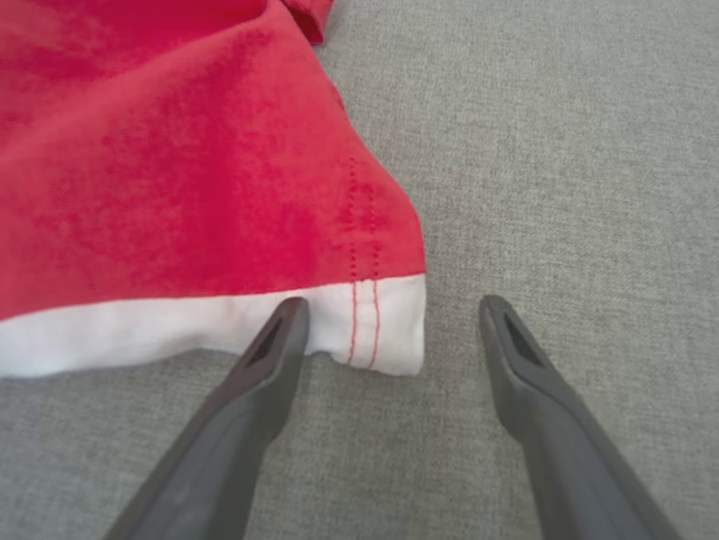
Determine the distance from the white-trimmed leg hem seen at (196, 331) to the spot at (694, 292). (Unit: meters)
That's roughly 0.125 m.

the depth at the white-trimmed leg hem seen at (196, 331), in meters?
It's 0.102 m away.

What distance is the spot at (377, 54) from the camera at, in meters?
0.154 m or so.

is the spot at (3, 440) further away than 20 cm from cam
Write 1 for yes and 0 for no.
0

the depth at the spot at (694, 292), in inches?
It's about 4.1 in away.

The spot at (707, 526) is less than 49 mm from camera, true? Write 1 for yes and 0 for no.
0

